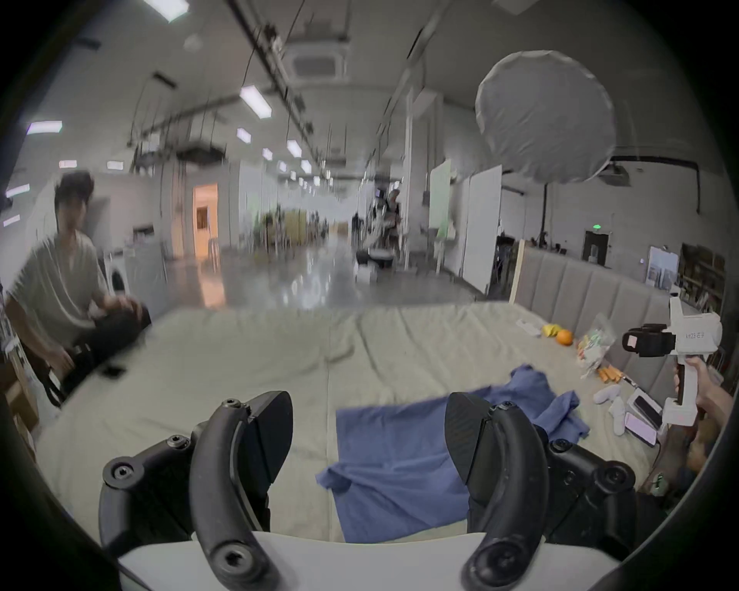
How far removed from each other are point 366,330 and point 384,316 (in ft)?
0.515

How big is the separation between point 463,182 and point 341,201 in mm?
4817

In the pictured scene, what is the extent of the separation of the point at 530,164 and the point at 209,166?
8.105 m

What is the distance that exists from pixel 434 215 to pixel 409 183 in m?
1.961

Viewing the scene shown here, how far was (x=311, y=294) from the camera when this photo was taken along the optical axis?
9.219 feet

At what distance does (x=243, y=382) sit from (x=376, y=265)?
371.4 cm

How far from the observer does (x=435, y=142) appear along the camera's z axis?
5173 mm

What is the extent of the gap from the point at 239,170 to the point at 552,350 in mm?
7879

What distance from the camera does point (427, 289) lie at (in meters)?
3.096

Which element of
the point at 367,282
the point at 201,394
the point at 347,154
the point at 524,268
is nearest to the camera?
the point at 201,394

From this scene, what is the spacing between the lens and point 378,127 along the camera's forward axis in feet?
19.928

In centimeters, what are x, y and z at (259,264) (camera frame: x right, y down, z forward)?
(-253.3, -73.7, 458.4)

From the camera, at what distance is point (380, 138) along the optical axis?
21.133 feet

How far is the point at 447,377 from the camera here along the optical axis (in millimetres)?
553

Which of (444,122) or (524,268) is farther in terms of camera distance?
(444,122)

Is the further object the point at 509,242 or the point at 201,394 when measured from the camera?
the point at 509,242

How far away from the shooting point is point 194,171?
4.842 metres

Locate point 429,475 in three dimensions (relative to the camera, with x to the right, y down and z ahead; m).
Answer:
(0.102, 0.307, 0.284)

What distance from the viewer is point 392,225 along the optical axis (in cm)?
402.8

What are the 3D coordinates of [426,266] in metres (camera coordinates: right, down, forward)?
(1.240, -0.668, 4.707)

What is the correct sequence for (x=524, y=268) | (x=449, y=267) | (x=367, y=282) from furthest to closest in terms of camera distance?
(x=449, y=267), (x=367, y=282), (x=524, y=268)

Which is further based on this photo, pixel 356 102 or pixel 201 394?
pixel 356 102

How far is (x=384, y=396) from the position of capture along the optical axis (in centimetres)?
48.4
